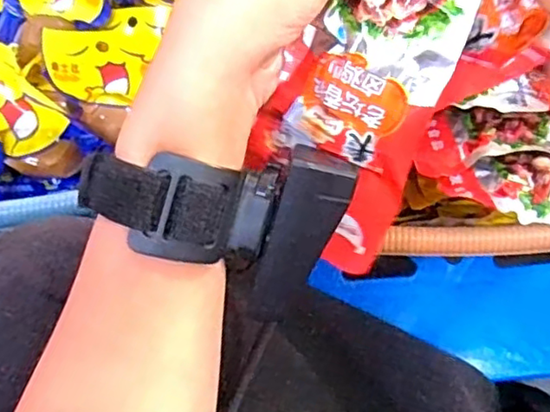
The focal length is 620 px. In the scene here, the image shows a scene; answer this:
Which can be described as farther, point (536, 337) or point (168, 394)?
point (536, 337)

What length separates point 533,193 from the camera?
0.927 feet

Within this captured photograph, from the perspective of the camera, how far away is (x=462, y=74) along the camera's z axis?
25.4 cm

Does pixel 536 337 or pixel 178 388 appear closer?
pixel 178 388

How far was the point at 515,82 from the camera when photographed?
30.9 centimetres

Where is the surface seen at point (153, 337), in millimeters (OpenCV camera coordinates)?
(-42, 46, 230)

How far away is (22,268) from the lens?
279 mm

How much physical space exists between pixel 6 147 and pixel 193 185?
197 millimetres

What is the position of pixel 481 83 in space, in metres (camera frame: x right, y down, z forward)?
(0.089, -0.053, 0.254)

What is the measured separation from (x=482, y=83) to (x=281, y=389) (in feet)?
0.575

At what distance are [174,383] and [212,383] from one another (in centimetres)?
2.9

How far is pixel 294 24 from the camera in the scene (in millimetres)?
221

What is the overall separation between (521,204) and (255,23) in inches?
6.00

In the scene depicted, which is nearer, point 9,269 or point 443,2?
point 443,2

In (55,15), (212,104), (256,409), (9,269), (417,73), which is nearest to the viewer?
(212,104)

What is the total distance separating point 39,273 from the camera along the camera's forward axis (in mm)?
279

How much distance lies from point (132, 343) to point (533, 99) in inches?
8.70

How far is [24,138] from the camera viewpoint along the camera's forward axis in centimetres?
37.1

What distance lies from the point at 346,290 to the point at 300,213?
15.8 centimetres

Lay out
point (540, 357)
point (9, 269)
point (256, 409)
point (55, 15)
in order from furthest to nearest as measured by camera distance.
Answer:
point (55, 15) > point (540, 357) > point (256, 409) > point (9, 269)

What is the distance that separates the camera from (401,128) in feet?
0.835

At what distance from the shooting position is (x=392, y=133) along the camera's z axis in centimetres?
25.7

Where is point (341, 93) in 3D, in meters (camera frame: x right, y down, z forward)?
(0.028, -0.047, 0.252)
